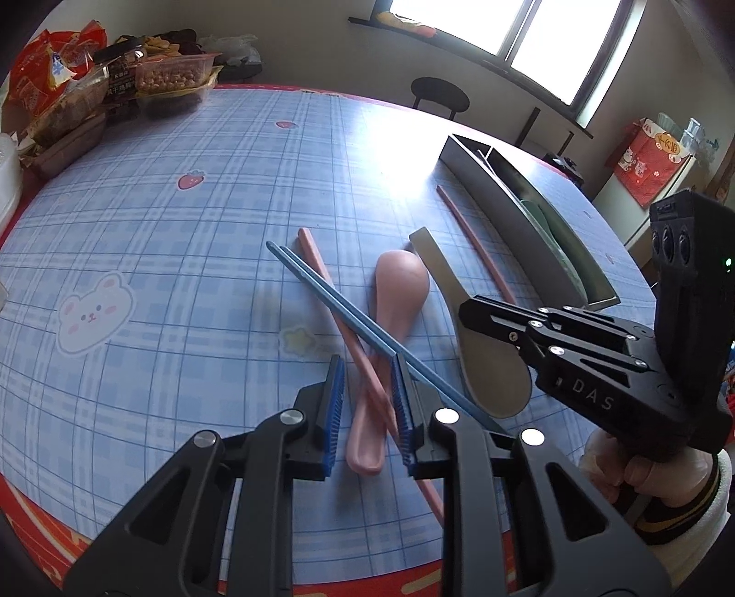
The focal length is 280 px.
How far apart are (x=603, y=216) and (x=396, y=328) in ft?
6.766

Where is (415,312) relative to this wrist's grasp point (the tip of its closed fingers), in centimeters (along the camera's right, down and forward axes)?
(2.8, -2.4, 3.4)

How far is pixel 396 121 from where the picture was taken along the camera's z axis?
403 millimetres

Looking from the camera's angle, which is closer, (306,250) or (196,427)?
(196,427)

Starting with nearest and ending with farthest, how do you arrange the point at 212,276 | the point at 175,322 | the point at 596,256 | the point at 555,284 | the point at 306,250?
the point at 175,322
the point at 212,276
the point at 306,250
the point at 555,284
the point at 596,256

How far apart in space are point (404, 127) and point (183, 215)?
355 millimetres

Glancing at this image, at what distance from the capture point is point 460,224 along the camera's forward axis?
0.253 metres

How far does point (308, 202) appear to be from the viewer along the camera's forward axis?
212mm

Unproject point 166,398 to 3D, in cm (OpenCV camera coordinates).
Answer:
(-9.6, 5.0, 10.4)

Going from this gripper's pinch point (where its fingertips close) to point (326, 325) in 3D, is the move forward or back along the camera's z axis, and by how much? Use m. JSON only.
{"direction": "forward", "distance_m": 0.023}

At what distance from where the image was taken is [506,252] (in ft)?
0.821

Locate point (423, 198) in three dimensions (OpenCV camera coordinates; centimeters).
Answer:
(5.5, -9.5, 26.3)

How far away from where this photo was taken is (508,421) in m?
0.145

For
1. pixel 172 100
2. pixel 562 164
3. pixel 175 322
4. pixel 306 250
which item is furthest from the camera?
pixel 562 164

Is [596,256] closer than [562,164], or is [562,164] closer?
[596,256]

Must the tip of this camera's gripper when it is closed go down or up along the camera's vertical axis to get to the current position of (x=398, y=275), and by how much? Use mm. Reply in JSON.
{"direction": "up", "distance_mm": 46}

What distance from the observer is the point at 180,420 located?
0.330 ft

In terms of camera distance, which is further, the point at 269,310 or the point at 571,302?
the point at 571,302

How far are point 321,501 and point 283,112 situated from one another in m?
0.423

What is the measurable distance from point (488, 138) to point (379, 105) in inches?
10.39

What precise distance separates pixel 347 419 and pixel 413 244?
0.128 metres

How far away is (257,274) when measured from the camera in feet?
0.526

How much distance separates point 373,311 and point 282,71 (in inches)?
47.38

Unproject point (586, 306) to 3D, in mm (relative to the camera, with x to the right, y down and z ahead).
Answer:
(173, 9, 174)

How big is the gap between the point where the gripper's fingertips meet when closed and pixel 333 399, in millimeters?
44

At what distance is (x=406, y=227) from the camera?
0.226 meters

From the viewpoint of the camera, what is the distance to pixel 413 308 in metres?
0.164
